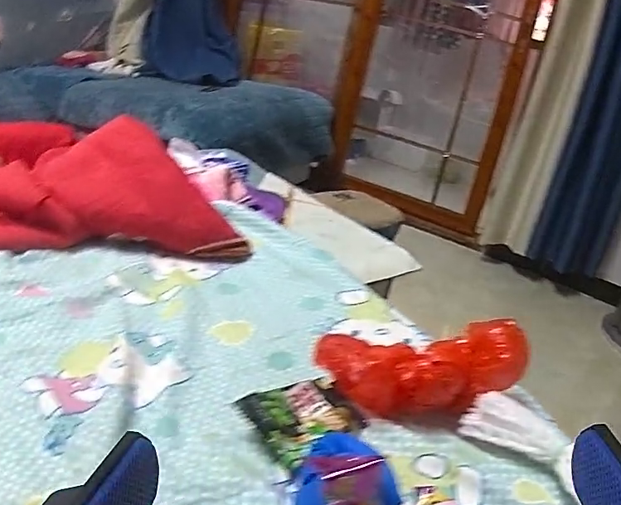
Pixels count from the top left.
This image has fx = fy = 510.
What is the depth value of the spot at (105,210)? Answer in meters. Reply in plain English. Along the camera's viewing axis, the spot at (105,210) is 0.452 m out.
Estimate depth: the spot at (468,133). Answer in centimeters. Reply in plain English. The distance between the lens and the spot at (468,133) is 228.4 cm.
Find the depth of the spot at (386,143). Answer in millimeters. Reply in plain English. The spot at (386,143) sits 2510 mm from the camera.
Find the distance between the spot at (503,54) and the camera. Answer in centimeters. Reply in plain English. The camera is separated from the spot at (503,54) by 210.4 cm.
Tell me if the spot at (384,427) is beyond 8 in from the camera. Yep
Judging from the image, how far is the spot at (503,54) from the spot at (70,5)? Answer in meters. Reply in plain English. The Euclidean distance from the spot at (503,54) to the spot at (70,5) measures 2.305 m.
